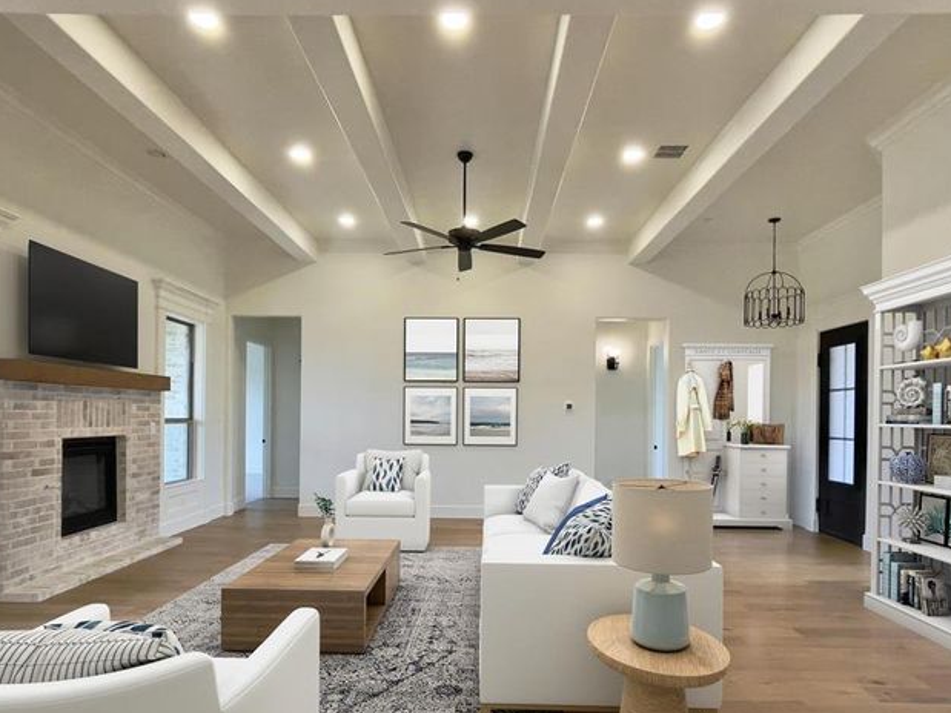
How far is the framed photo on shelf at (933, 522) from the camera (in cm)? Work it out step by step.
Edge pixels: (934, 495), (932, 543)
Actual size ≈ 30.0 cm
Size in pixels = √((934 - 932)² + (543 - 495)²) = 48 px
Focal length ≈ 560 px
Depth = focal length × actual size / size in pixels = 560 × 30.0 / 48 = 350.0 cm
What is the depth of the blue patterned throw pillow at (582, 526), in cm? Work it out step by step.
Edge pixels: (544, 549), (612, 548)
Actual size ≈ 28.9 cm
Size in pixels = √((612 - 544)² + (549 - 548)²) = 68 px
Depth = focal length × actual size / size in pixels = 560 × 28.9 / 68 = 238.0 cm
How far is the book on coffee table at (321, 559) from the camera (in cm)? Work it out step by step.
Edge pixels: (295, 558), (346, 557)
Actual size ≈ 28.8 cm
Size in pixels = √((346 - 295)² + (558 - 557)²) = 51 px
Depth = focal length × actual size / size in pixels = 560 × 28.8 / 51 = 316.2 cm
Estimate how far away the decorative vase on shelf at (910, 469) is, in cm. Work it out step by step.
Edge pixels: (889, 467), (926, 467)
Actual size ≈ 23.2 cm
Size in pixels = 926 - 889 = 37 px
Depth = focal length × actual size / size in pixels = 560 × 23.2 / 37 = 351.1 cm
